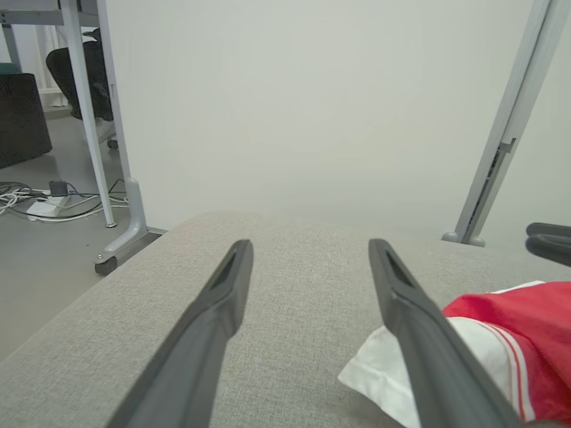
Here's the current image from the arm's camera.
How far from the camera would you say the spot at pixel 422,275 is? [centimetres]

around 33.1 centimetres

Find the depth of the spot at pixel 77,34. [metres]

around 0.913 metres

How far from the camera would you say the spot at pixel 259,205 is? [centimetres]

around 85.4 centimetres

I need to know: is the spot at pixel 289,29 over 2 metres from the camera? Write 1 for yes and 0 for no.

0

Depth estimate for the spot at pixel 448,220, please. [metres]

around 0.721 metres

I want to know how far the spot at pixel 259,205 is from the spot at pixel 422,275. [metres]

around 0.583 metres

